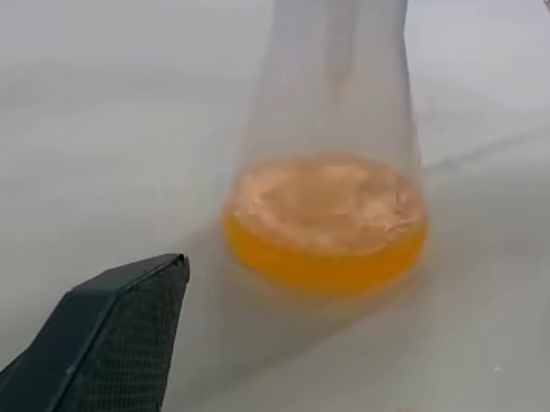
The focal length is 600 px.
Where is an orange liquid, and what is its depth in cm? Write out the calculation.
Pixel: (329, 224)
Opposite edges: (223, 224), (427, 224)
Size in the image = 427 - 223 = 204 px
Real size ≈ 8.4 cm
Depth = focal length × real size / size in the image = 600 × 8.4 / 204 = 24.7 cm
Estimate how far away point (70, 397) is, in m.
0.061
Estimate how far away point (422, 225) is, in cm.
25.1
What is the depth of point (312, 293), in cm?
22.6
